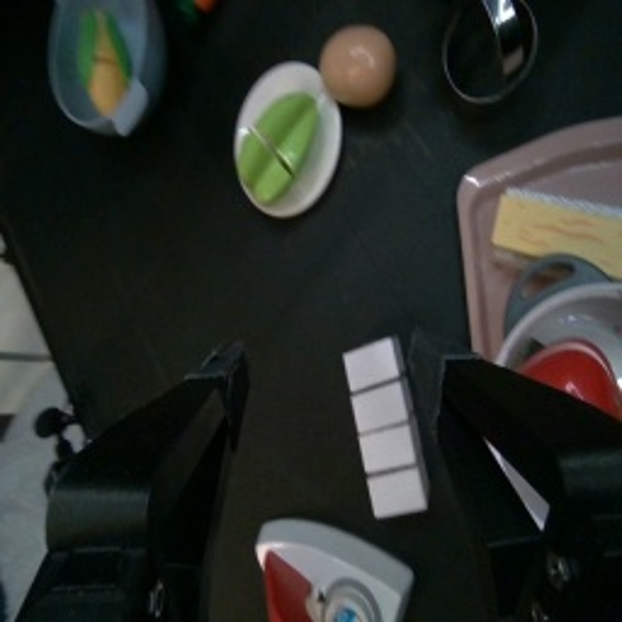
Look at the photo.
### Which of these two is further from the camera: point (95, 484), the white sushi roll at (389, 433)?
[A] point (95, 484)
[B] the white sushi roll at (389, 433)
B

